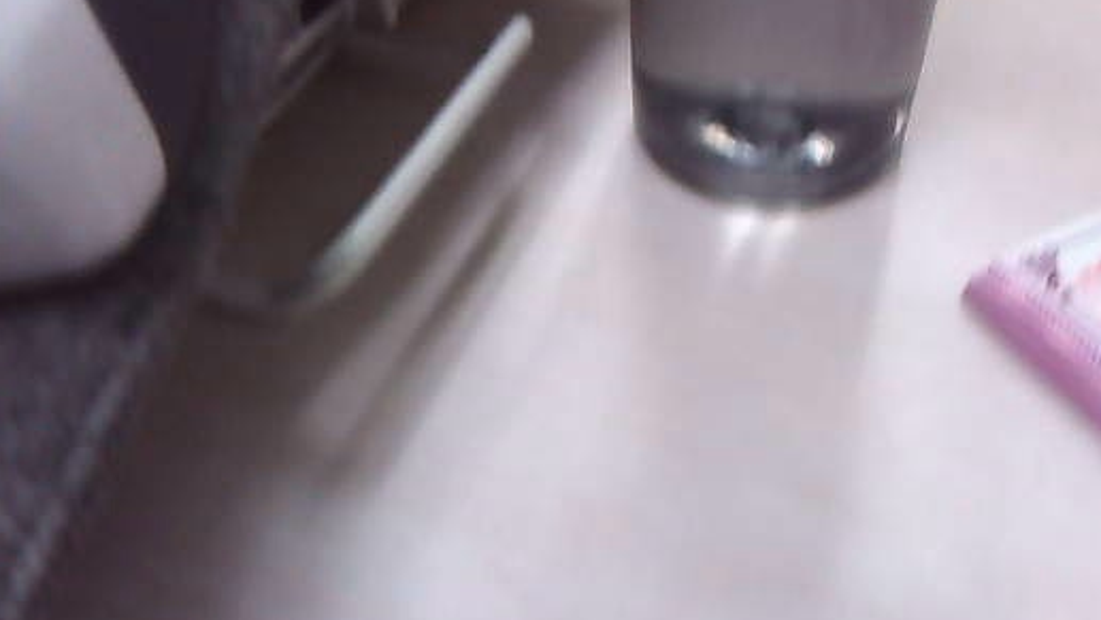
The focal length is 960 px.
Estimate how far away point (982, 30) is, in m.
0.283
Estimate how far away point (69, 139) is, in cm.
11.0
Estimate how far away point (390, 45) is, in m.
0.267
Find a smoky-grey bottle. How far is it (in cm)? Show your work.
Pixel: (780, 30)
Opposite edges: (633, 61), (921, 61)
Span in pixels = 921 - 633 = 288 px
Physical span ≈ 6.7 cm
Depth = focal length * physical span / span in pixels = 960 * 6.7 / 288 = 22.3 cm
